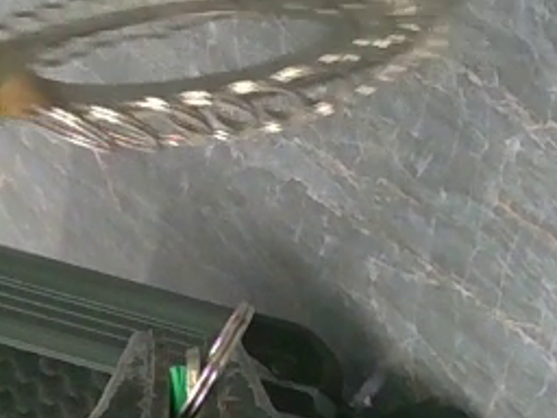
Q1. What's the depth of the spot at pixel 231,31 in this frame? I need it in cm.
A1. 39.8 cm

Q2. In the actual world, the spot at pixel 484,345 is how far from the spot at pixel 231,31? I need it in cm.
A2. 16.4 cm

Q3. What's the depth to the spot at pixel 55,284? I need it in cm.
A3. 37.5 cm

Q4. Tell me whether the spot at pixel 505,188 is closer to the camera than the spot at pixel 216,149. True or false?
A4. true

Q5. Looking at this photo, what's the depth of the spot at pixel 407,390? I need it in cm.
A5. 42.1 cm

